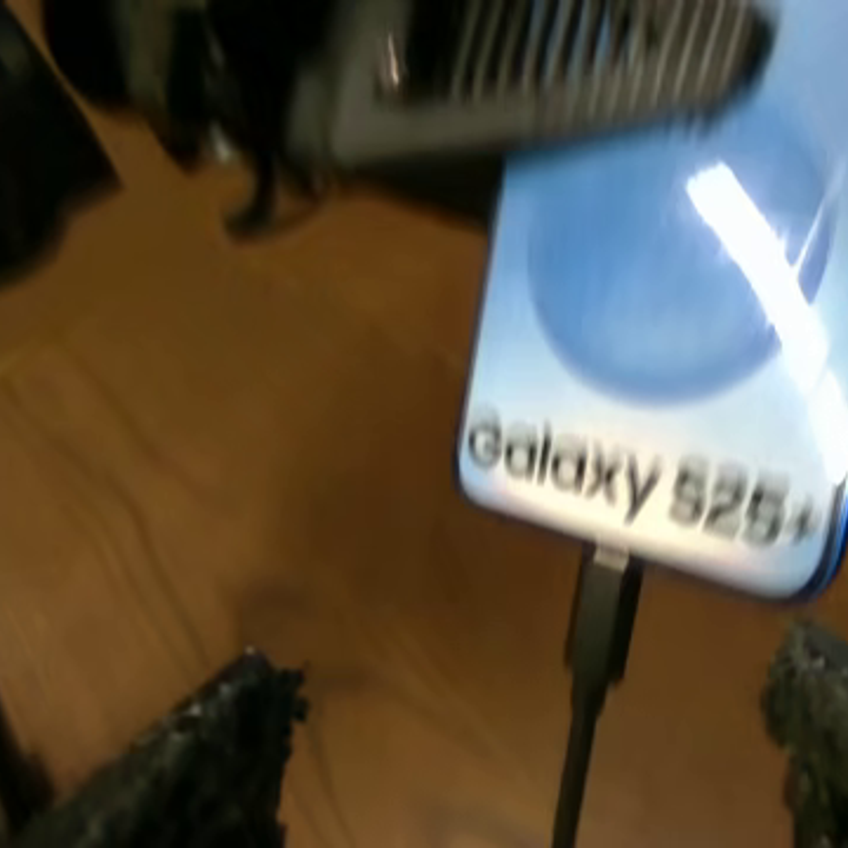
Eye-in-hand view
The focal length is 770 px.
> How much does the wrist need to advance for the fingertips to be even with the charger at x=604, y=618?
0.044 m
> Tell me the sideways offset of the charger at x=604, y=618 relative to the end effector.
Right by 0.020 m
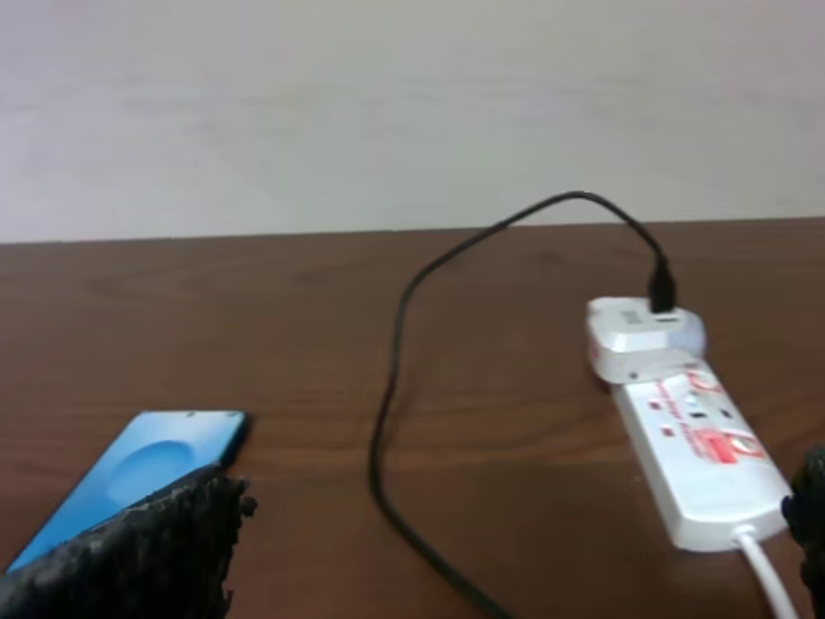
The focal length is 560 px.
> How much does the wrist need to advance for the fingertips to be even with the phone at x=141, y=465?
0.179 m
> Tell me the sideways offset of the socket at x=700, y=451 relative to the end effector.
Right by 0.107 m
